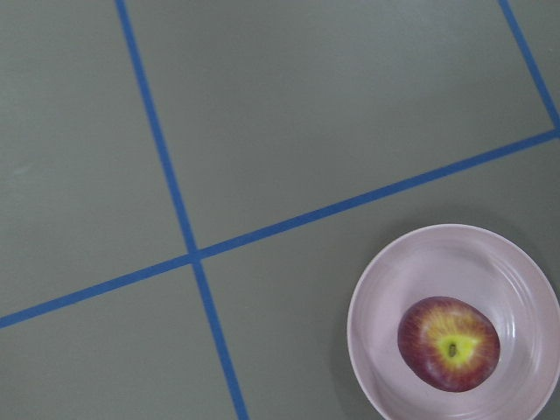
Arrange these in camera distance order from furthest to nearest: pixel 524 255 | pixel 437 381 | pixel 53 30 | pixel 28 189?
pixel 53 30
pixel 28 189
pixel 524 255
pixel 437 381

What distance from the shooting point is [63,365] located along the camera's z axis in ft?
1.292

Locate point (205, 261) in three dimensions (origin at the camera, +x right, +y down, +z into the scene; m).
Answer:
(-0.075, 0.050, 0.410)

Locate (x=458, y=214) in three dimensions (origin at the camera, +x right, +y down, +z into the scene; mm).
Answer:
(183, 3, 416)

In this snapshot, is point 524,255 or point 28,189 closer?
point 524,255

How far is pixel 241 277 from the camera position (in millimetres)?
407

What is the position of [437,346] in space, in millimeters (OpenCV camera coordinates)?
(127, 109, 327)

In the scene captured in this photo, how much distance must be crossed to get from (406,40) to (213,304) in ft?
1.146

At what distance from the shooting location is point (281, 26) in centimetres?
44.8

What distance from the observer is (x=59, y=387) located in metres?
0.391

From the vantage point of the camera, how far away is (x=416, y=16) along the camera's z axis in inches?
17.70

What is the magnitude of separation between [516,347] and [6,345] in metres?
0.495

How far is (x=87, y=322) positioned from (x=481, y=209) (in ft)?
1.353

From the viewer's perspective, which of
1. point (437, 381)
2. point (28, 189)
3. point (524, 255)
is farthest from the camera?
point (28, 189)

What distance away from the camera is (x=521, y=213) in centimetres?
41.6

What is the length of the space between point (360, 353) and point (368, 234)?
116mm

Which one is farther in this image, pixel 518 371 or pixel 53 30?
pixel 53 30

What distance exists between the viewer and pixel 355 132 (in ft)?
1.410

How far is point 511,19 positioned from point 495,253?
10.41 inches

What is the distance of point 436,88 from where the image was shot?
0.437 meters

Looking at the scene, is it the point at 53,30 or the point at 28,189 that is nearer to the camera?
the point at 28,189

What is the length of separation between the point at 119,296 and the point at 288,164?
216 mm

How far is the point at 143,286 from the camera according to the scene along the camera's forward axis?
40.6 centimetres
